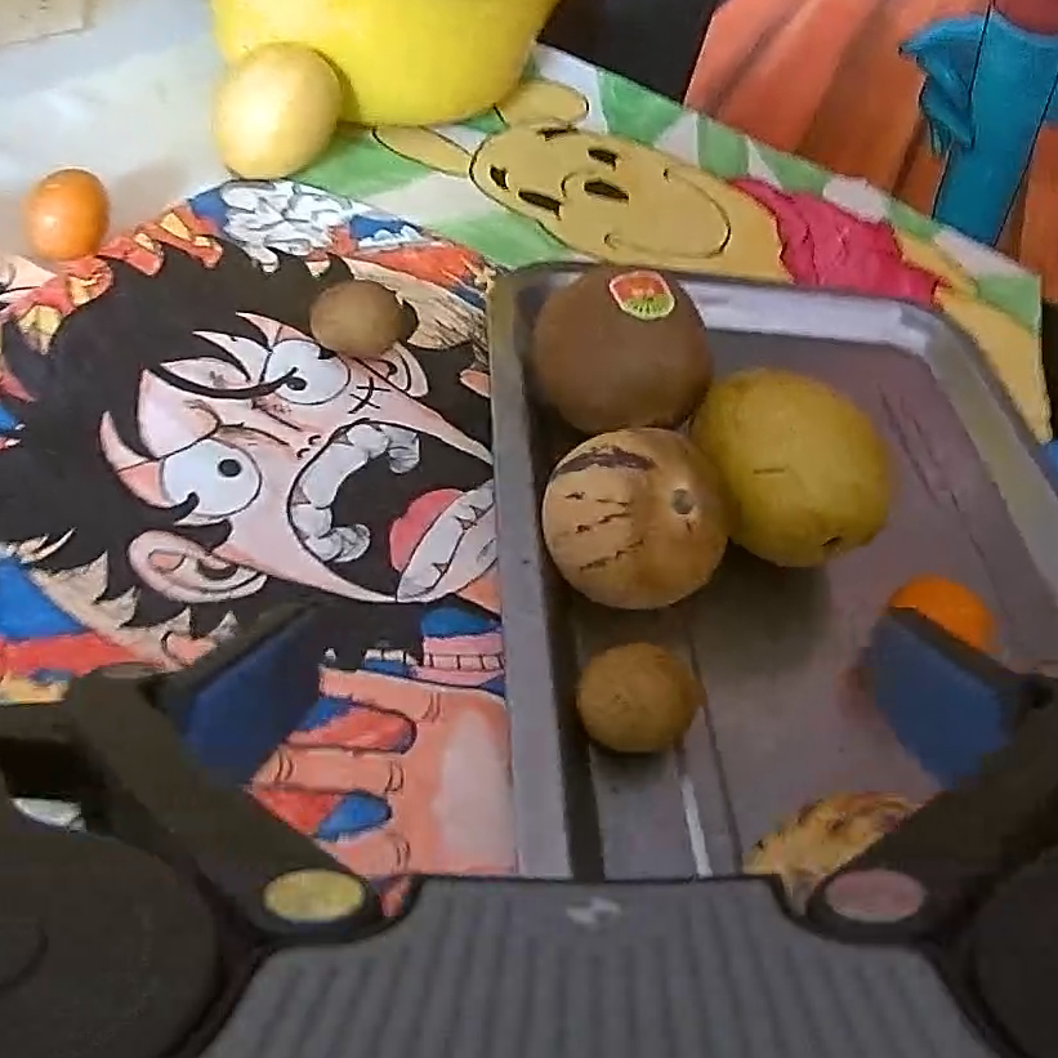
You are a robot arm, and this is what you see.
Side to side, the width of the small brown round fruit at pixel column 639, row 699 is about 2.7 centimetres.
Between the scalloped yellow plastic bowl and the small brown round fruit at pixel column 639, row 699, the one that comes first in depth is the small brown round fruit.
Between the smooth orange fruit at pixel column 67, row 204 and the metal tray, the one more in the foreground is the metal tray.
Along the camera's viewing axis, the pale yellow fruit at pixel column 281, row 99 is 37.1 centimetres out.
